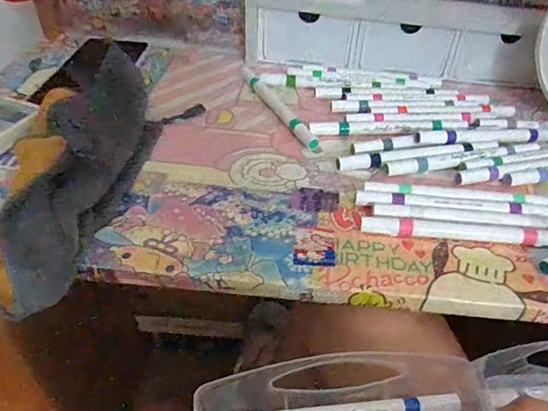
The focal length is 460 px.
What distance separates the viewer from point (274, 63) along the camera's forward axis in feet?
1.866

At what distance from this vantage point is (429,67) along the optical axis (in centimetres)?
55.0

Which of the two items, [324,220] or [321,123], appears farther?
[321,123]

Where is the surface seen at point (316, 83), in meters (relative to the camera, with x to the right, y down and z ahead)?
(0.049, -0.137, 0.518)

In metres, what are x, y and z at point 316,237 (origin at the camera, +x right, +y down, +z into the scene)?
(0.032, 0.024, 0.340)

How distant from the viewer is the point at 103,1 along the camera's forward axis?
0.574 metres

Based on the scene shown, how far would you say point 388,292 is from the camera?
304mm

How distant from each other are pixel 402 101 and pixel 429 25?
0.365 feet

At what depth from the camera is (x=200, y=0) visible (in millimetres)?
565

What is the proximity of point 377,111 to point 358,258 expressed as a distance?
0.202m

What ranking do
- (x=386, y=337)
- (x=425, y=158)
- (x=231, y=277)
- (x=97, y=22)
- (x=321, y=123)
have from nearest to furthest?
(x=231, y=277)
(x=386, y=337)
(x=425, y=158)
(x=321, y=123)
(x=97, y=22)

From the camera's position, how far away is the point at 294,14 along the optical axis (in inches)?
21.28

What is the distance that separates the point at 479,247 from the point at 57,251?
29.9 cm

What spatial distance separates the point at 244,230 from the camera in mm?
345

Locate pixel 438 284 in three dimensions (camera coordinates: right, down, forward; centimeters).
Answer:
(11.4, 5.5, 30.8)

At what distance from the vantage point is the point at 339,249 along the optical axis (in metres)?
0.331

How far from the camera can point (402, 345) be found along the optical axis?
344 mm

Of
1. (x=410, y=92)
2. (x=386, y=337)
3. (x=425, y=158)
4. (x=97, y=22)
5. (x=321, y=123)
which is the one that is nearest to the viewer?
(x=386, y=337)

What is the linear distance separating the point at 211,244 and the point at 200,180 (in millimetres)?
76

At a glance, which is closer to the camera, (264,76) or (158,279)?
(158,279)

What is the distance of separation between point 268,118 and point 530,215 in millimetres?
261

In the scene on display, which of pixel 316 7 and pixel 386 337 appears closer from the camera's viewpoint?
pixel 386 337

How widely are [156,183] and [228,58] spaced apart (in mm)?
266
